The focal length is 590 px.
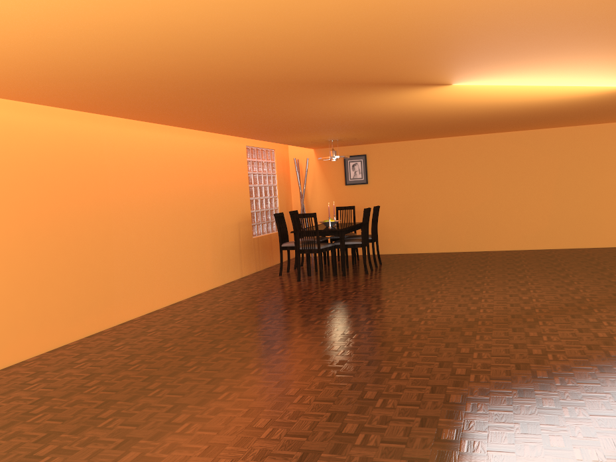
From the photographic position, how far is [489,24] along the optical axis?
254 centimetres

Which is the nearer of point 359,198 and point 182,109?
point 182,109

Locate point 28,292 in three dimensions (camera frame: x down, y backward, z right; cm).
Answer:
(44, -420, -198)

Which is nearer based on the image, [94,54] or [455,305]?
[94,54]

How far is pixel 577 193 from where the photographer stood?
8.21 metres

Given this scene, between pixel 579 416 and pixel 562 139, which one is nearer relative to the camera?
pixel 579 416

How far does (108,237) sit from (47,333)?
3.36 feet

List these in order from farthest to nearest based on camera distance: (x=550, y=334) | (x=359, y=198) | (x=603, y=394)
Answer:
(x=359, y=198), (x=550, y=334), (x=603, y=394)

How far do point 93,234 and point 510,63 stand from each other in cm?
345

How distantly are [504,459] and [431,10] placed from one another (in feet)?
5.69

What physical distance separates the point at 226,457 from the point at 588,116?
6217 mm

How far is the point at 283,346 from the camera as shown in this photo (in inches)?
158

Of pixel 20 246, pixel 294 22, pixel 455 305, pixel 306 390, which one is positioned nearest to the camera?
pixel 294 22

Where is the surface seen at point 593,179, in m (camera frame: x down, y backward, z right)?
(-0.71, -8.13, 3.98)

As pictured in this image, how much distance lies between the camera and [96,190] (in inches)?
195

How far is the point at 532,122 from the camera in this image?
718cm

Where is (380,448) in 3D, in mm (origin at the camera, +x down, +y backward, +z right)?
(873, -2347, 293)

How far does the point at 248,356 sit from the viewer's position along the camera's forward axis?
3843 mm

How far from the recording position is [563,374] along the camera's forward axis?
10.1ft

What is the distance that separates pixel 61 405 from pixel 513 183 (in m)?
7.02

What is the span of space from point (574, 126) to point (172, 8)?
24.3ft

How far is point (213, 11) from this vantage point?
214cm

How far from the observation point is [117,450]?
2.51m
